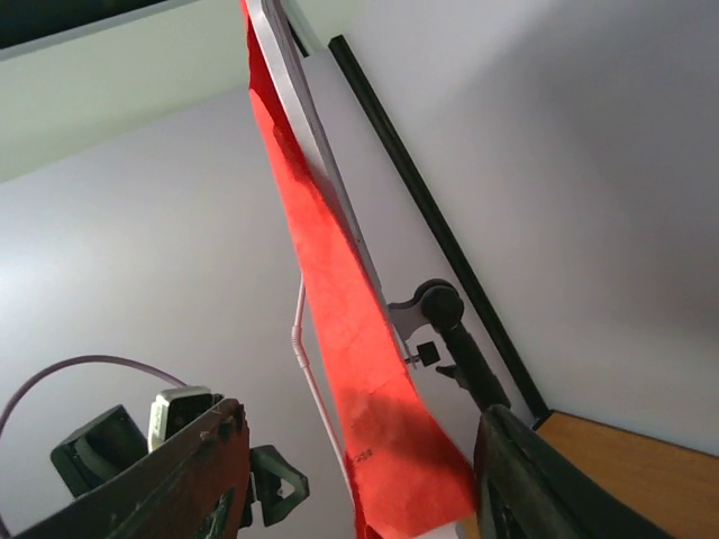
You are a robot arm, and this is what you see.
Which of the spot at x=634, y=104 and the spot at x=218, y=34 is the camera farther from? Answer in JSON.
Answer: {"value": "spot at x=218, y=34"}
What depth would a depth sensor at the camera report for the spot at x=201, y=106? (in millimetres) Roughly is fine. Answer in JSON.
Answer: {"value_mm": 835}
How far from the spot at x=617, y=398 is the spot at x=665, y=36? (in millimetres) Roughly is fine. Answer in JSON.
Answer: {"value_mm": 612}
Tell me which of the spot at x=665, y=36 and the spot at x=617, y=398 sits nearer to the lens. Answer in JSON.
Answer: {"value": "spot at x=665, y=36"}
For the spot at x=586, y=90 and the spot at x=182, y=487, how much farther from the camera is the first? (in millimetres) Roughly is fine. Answer in JSON.
Answer: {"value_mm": 508}
